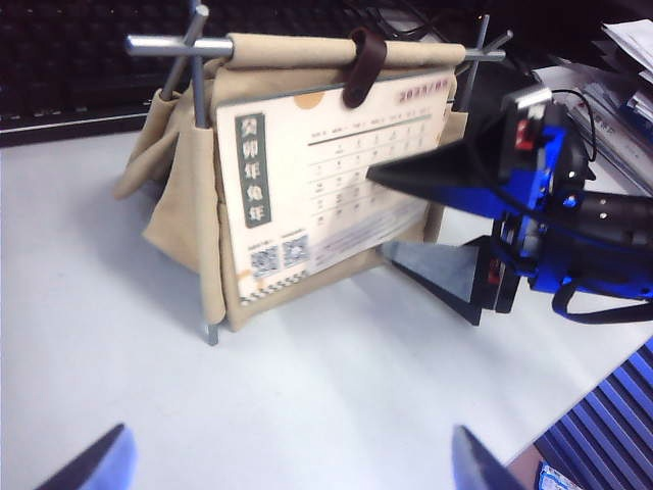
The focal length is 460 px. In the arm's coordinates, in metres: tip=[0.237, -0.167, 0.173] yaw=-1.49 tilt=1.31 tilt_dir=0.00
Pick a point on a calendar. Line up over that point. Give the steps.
Calendar: at (298, 152)
Going straight down, the gripper lands: below the picture
Error right in the picture ≈ -0.001 m
Error up in the picture ≈ 0.155 m
Picture right, in the arm's axes = (cos(yaw), sin(yaw)) = (cos(-1.49), sin(-1.49)) = (0.081, -0.997)
Picture up, in the arm's axes = (-sin(yaw), cos(yaw)) = (0.997, 0.081)
Move = error right × picture right + error up × picture up = -0.001 × (0.081, -0.997) + 0.155 × (0.997, 0.081) = (0.154, 0.014) m
New position = tip + move = (0.237, -0.167) + (0.154, 0.014) = (0.391, -0.153) m
Distance to move = √(0.154² + 0.014²) = 0.155 m
Lined up to begin with (within 0.02 m)? 0.155 ≥ 0.02, so no
